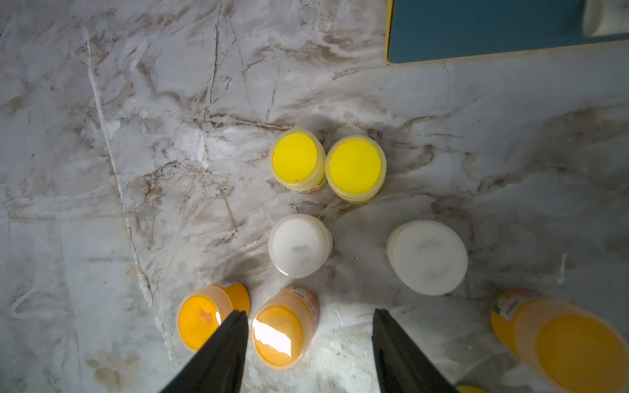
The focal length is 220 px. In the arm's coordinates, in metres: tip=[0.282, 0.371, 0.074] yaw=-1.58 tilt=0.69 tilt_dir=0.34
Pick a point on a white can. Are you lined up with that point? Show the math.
White can: pixel (427, 254)
Where the gripper would land if lowered vertically: (333, 291)
Gap right in the picture ≈ 0.052 m
Gap up in the picture ≈ 0.025 m
Picture right, in the arm's axes = (cos(yaw), sin(yaw)) = (cos(-1.58), sin(-1.58)) = (-0.009, -1.000)
Picture up, in the arm's axes = (-sin(yaw), cos(yaw)) = (1.000, -0.009)
Move = gap right × picture right + gap up × picture up = 0.052 × (-0.009, -1.000) + 0.025 × (1.000, -0.009) = (0.025, -0.052) m
New position = tip + move = (0.282, 0.371) + (0.025, -0.052) = (0.307, 0.319) m
Distance to move = √(0.025² + (-0.052)²) = 0.058 m
Lined up (within 0.02 m)? 0.058 ≥ 0.02, so no
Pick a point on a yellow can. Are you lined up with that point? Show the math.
Yellow can: pixel (210, 303)
Where the gripper would land if lowered vertically: (333, 291)
Gap right in the picture ≈ -0.068 m
Gap up in the picture ≈ -0.004 m
Picture right, in the arm's axes = (cos(yaw), sin(yaw)) = (cos(-1.58), sin(-1.58)) = (-0.009, -1.000)
Picture up, in the arm's axes = (-sin(yaw), cos(yaw)) = (1.000, -0.009)
Move = gap right × picture right + gap up × picture up = -0.068 × (-0.009, -1.000) + (-0.004) × (1.000, -0.009) = (-0.003, 0.068) m
New position = tip + move = (0.282, 0.371) + (-0.003, 0.068) = (0.279, 0.439) m
Distance to move = √((-0.003)² + 0.068²) = 0.068 m
Lined up (within 0.02 m)? 0.068 ≥ 0.02, so no
